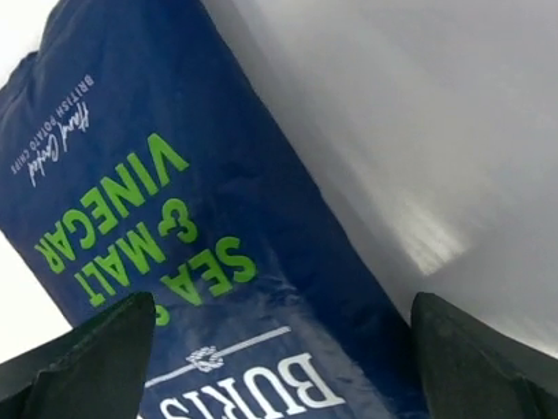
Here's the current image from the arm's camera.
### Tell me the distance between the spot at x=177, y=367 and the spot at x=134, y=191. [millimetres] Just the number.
61

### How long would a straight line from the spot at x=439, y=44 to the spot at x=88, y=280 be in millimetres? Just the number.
131

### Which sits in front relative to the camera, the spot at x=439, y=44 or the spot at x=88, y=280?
spot at x=439, y=44

